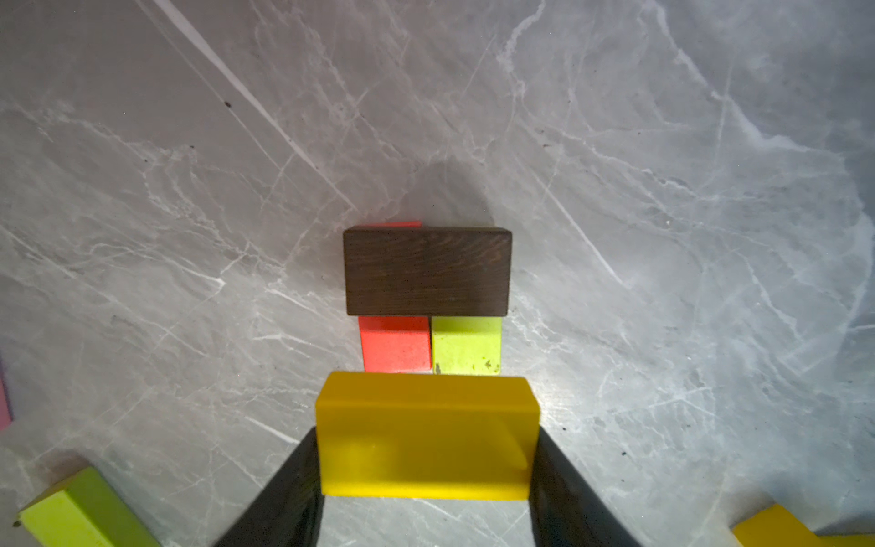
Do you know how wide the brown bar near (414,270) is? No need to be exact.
Roughly 30 millimeters

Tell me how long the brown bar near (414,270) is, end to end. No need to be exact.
Roughly 59 millimeters

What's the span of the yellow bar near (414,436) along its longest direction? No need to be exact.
Roughly 60 millimeters

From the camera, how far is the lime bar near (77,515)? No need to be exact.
Roughly 151 millimeters

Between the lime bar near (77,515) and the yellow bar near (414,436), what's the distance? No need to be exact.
Roughly 195 millimeters

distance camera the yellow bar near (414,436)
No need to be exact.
Roughly 83 millimeters

